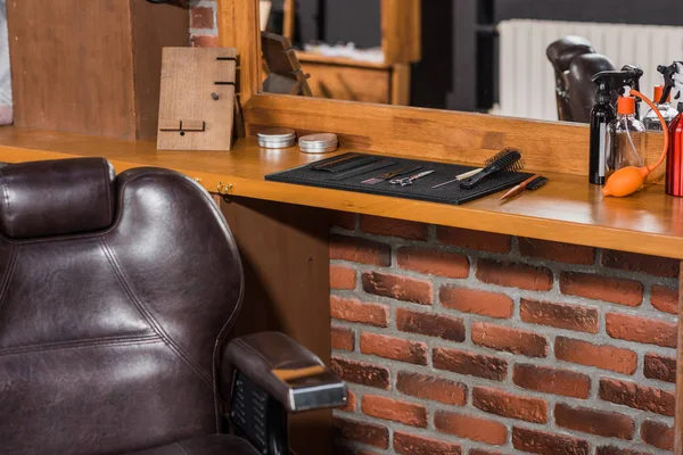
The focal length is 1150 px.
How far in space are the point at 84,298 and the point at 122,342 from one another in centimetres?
12

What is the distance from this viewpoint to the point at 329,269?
321cm

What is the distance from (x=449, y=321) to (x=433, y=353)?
114mm

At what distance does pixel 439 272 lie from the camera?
3023 millimetres

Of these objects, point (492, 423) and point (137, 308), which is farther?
point (492, 423)

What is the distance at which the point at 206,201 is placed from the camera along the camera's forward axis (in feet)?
7.74

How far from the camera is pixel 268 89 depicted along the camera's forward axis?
10.3ft

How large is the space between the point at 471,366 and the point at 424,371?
0.15m

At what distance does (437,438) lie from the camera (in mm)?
3170

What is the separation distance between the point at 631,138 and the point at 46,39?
67.1 inches

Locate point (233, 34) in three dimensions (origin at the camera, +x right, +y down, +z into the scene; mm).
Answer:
(-295, -529, 3141)

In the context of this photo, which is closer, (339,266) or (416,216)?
(416,216)

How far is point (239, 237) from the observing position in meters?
2.81

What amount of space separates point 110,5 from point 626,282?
1551 millimetres

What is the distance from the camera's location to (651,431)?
2801 mm

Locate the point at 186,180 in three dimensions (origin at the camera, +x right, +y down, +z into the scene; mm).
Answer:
(-321, -98, 2365)

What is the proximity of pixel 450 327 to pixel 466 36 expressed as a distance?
0.77m

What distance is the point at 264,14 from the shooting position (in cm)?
311

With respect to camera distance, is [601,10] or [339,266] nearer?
[601,10]

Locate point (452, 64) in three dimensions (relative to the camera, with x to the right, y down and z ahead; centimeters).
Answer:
(28, -41, 285)

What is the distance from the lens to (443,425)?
10.3 ft
